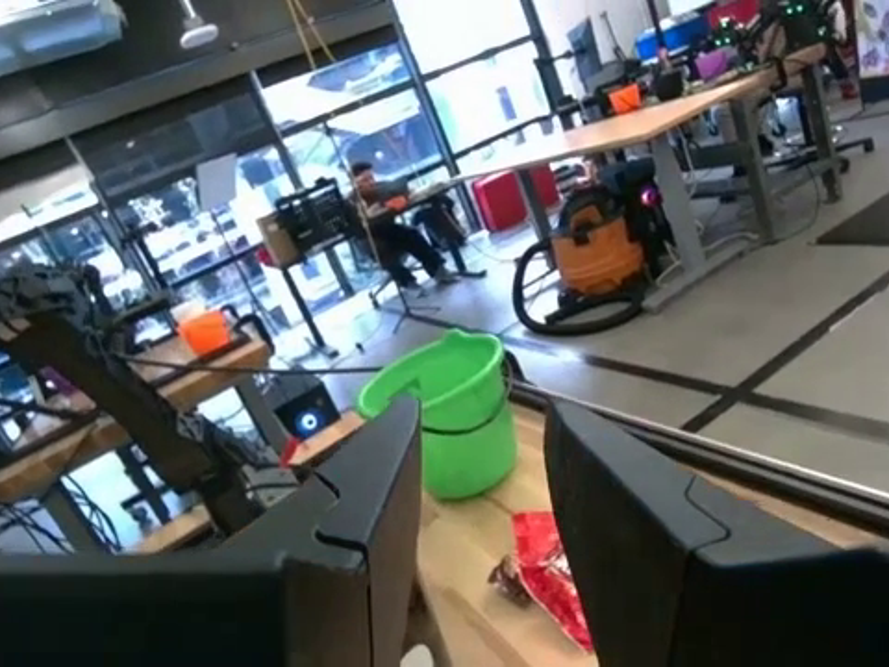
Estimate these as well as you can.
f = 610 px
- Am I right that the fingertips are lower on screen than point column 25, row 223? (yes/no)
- Yes.
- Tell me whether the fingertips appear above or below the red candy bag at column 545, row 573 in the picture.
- Above.
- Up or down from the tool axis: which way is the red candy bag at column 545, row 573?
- Down.
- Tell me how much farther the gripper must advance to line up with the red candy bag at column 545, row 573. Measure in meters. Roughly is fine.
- 0.27m.
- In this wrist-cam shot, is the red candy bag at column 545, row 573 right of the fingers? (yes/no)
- Yes.
